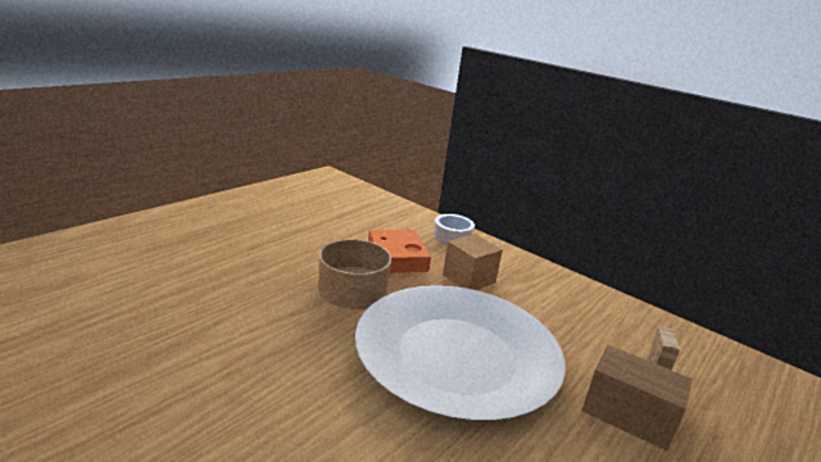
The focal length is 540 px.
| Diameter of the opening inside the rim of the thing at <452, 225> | 0.042 meters |
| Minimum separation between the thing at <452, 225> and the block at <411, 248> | 0.032 meters |
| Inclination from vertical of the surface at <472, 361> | 90 deg |
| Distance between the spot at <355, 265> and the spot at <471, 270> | 0.128 meters |
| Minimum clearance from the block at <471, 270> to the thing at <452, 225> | 0.047 meters |
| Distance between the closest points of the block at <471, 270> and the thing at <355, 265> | 0.074 meters |
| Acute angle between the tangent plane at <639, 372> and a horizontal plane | 0 deg |
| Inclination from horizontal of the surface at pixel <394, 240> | 0 deg |
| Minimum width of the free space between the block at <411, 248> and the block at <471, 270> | 0.016 meters |
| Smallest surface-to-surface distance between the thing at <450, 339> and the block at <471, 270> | 0.021 meters |
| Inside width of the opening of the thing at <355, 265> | 0.070 meters |
